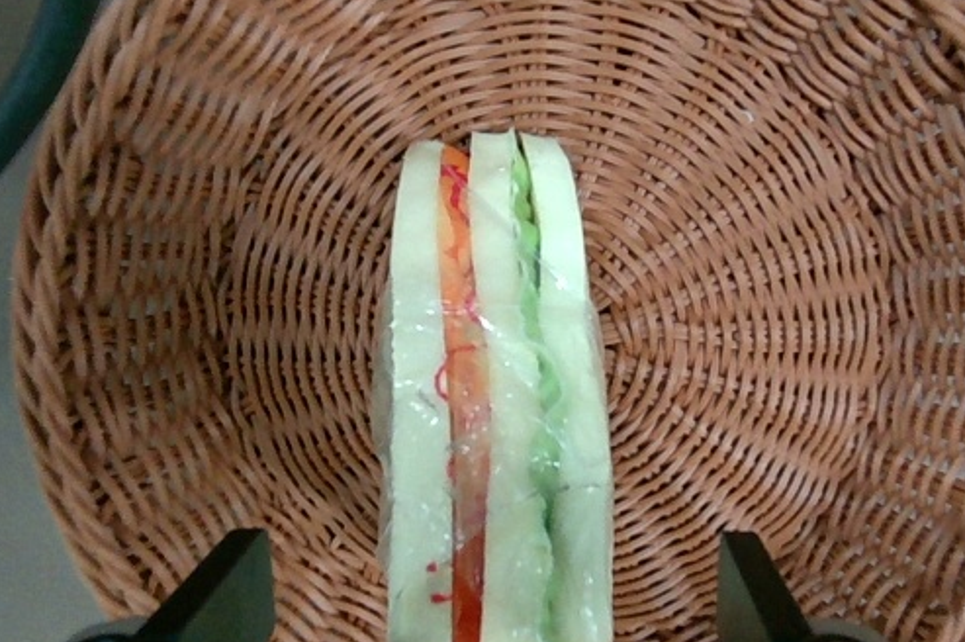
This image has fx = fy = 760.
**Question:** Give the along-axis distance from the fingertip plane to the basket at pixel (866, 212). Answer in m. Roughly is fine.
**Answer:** Around 0.09 meters.

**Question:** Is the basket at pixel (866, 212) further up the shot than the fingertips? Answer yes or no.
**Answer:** Yes.

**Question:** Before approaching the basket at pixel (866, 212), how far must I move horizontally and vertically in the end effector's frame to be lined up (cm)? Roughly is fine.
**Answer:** Right: 11 centimeters, then up: 7 centimeters.

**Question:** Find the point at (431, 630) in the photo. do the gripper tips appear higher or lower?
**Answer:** Higher.

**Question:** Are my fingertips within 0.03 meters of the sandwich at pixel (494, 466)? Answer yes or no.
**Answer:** Yes.

